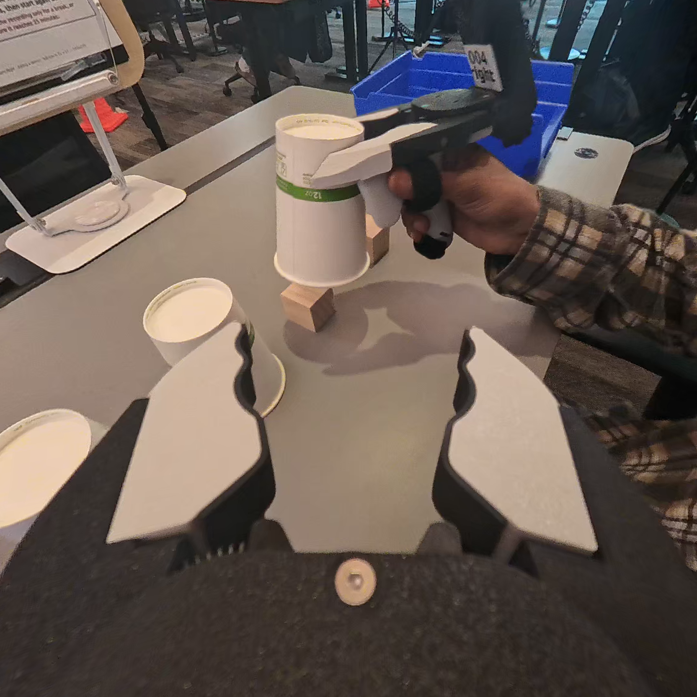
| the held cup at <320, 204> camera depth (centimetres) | 24.7 |
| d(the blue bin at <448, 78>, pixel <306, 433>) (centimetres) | 67.4 |
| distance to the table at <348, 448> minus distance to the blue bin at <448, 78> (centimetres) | -31.6 |
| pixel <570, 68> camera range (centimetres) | 51.6 |
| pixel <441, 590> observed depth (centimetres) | 4.8 |
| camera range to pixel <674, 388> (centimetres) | 40.3 |
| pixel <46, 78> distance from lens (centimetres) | 39.7 |
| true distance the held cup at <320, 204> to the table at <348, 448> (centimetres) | 19.5 |
